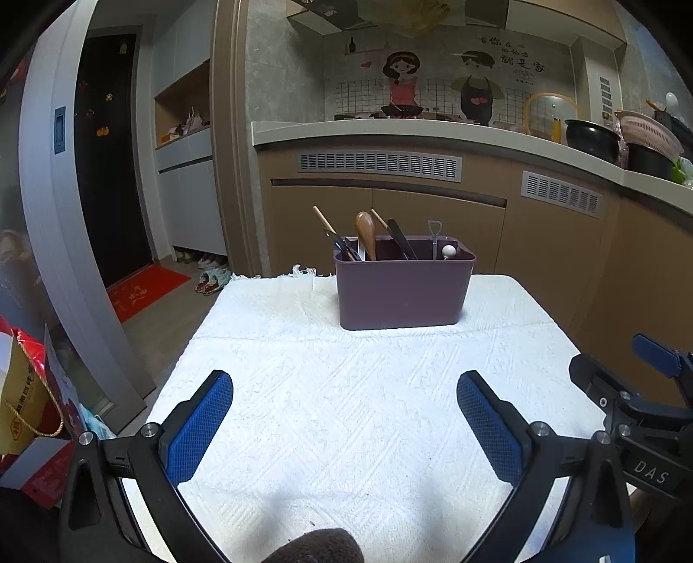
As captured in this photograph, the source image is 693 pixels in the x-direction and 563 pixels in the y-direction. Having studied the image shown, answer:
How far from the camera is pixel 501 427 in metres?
0.068

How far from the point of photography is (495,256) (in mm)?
763

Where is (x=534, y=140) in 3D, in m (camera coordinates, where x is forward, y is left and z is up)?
(0.513, -0.532, 0.435)

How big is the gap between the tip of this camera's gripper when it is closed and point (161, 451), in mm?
94

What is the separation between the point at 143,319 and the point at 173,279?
1.582ft

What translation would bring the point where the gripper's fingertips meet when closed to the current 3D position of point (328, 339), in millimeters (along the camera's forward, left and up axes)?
(223, 22, -25)

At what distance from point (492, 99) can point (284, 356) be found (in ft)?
4.629

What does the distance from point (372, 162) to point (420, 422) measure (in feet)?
2.624

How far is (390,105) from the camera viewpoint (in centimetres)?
113.3

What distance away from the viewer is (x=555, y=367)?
0.907 ft

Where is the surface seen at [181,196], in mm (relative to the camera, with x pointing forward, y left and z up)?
(1564, 1176, 708)

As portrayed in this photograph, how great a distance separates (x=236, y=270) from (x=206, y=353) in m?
0.947

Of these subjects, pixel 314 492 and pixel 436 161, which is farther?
pixel 436 161

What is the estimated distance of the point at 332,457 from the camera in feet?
0.690

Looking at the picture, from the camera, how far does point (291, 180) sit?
974 mm

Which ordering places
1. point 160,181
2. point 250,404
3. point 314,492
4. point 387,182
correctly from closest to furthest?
point 314,492 < point 250,404 < point 387,182 < point 160,181

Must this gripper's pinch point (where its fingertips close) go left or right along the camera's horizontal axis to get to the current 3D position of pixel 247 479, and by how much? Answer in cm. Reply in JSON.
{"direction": "left", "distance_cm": 8.7}

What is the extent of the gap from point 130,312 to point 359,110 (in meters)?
1.843

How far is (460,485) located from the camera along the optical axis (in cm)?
17.4

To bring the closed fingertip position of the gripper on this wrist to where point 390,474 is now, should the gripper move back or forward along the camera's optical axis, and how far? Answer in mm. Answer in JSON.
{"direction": "forward", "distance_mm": 62}

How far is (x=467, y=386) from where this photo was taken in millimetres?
96

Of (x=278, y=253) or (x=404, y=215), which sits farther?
(x=278, y=253)

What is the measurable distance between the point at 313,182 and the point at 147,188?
1.669 meters

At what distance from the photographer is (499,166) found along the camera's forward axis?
62.7 cm

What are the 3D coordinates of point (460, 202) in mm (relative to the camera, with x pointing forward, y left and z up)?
(741, -358, 286)

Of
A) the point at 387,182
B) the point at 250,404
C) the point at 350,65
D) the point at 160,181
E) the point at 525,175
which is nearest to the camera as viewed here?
the point at 250,404

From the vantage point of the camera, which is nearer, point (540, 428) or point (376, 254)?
point (540, 428)
